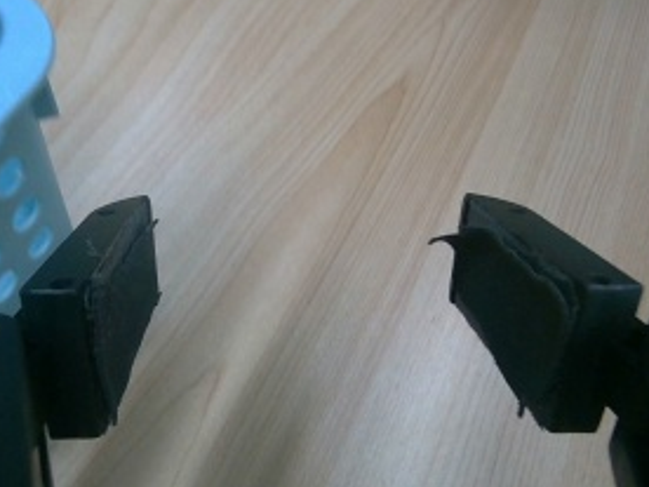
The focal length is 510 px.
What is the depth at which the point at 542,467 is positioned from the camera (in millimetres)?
154

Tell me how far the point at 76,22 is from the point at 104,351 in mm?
180

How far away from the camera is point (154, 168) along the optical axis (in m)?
0.17

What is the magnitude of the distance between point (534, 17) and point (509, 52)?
35 mm

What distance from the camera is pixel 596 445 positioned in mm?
161

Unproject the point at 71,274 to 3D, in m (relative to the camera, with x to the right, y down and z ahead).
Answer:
(-0.037, 0.004, 0.071)

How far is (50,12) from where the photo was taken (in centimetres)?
19.8

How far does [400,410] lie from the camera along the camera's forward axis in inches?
5.98

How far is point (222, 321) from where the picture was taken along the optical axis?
0.499 feet

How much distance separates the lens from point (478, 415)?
0.16 m

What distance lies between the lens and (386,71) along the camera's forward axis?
221 mm

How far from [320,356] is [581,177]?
134mm

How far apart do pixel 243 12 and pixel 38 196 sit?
0.459 feet

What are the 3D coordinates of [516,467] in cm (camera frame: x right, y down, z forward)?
(5.4, 6.4, 15.2)

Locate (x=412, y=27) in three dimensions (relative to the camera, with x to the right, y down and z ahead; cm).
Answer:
(4.0, -10.0, 24.0)

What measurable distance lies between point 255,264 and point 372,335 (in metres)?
0.04

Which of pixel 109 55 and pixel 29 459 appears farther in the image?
pixel 109 55

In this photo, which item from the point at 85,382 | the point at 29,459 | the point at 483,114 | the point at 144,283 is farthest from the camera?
the point at 483,114

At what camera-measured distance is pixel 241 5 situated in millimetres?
223

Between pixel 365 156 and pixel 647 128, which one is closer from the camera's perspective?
pixel 365 156

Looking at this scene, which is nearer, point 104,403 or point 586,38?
point 104,403

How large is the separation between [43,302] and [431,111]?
18.1 centimetres

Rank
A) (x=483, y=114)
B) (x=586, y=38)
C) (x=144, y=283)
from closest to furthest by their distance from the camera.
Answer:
(x=144, y=283) < (x=483, y=114) < (x=586, y=38)
